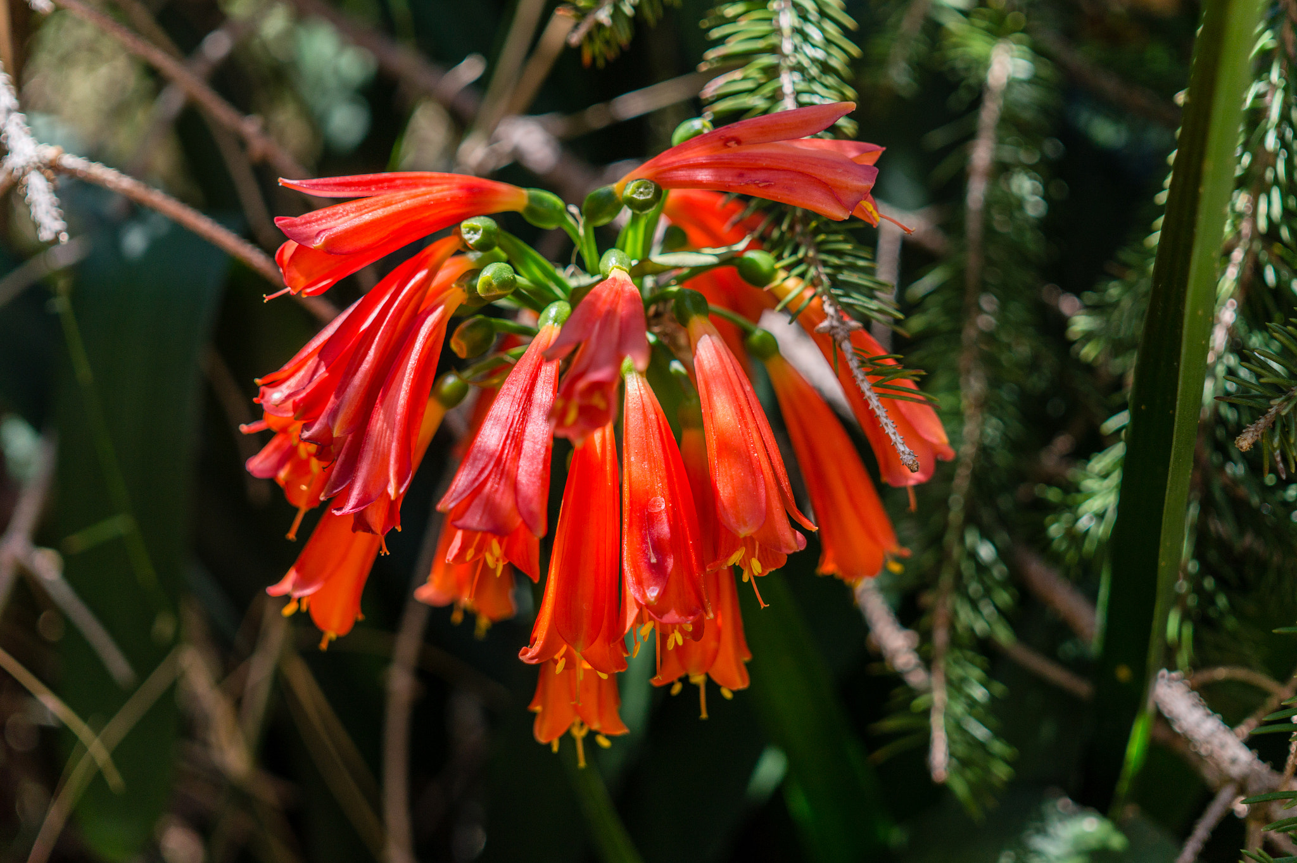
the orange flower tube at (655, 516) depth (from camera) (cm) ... 15.8
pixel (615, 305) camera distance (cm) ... 15.4
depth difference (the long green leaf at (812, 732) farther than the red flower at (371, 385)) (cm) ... 6.3
